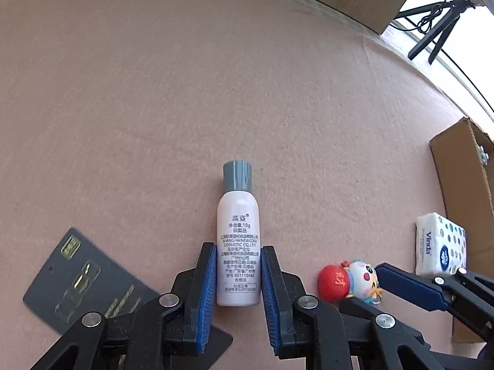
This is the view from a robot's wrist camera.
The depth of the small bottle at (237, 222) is 119mm.
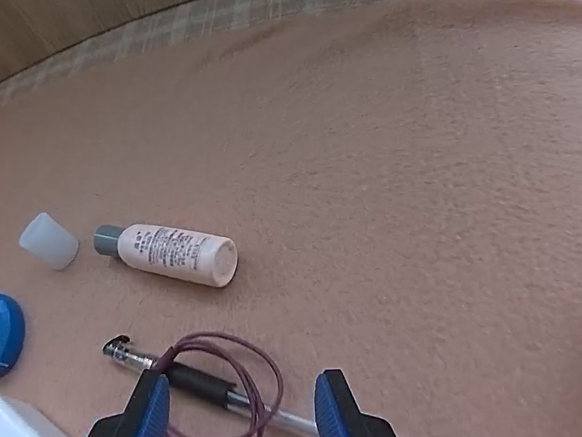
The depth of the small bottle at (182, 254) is 171mm.
